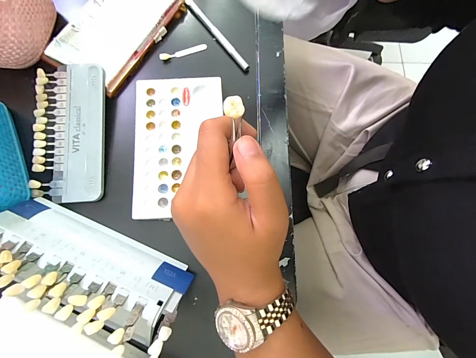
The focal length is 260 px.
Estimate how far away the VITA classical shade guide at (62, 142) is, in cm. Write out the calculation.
Edges: (66, 65), (66, 203)
Real span ≈ 14.0 cm
Span in the image = 203 - 65 = 138 px
Distance = focal length * real span / span in the image = 260 * 14.0 / 138 = 26.4 cm
